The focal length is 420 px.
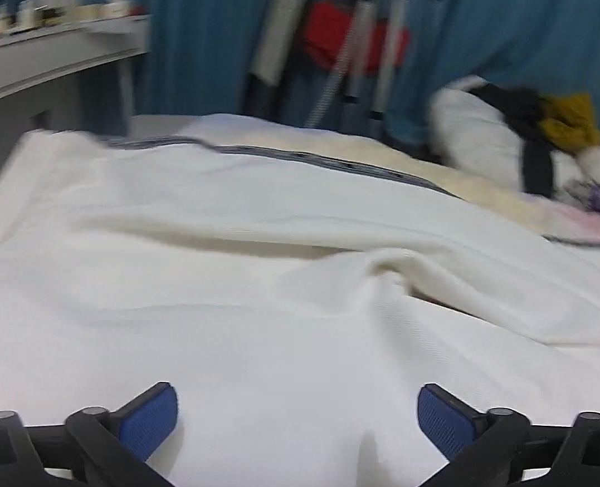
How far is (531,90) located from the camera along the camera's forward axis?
1.226 metres

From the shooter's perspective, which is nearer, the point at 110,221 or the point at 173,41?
the point at 110,221

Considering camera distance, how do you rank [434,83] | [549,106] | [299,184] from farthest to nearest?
1. [434,83]
2. [549,106]
3. [299,184]

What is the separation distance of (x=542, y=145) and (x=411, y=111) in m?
0.585

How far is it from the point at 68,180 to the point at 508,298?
423 millimetres

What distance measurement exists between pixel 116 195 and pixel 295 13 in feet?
3.128

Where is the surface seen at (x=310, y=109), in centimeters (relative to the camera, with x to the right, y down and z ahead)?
(3.9, -51.6, 154.7)

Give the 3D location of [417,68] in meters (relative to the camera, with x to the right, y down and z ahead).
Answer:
(0.447, -0.683, 1.458)

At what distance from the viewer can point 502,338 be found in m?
0.283

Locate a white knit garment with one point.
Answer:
[238, 291]

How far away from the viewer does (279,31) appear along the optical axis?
1.183 meters

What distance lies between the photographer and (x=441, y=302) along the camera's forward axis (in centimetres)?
32.1

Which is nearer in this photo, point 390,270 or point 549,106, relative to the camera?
point 390,270

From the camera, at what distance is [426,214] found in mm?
381

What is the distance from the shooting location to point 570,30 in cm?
120.9

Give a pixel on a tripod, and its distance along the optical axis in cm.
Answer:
[394,26], 119.7 cm

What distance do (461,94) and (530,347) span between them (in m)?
1.225

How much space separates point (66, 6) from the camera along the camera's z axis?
126.6 cm

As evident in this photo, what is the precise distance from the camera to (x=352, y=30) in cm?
126.6
